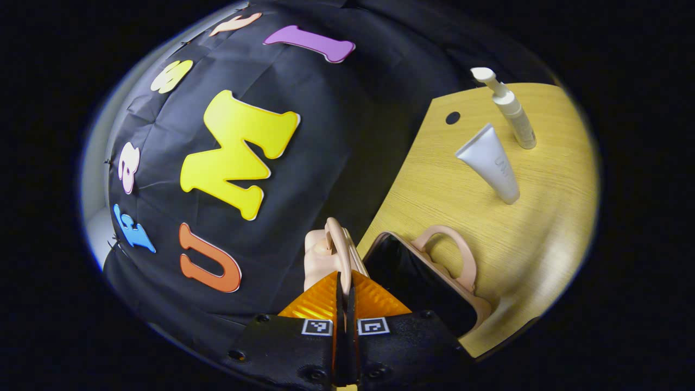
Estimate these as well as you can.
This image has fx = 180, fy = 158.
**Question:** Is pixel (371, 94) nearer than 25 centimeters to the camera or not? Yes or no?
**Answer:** No.

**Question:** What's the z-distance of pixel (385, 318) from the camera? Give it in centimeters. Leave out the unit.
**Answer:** 6.3

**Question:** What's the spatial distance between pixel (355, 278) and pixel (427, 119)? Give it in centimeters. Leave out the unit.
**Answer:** 55.3

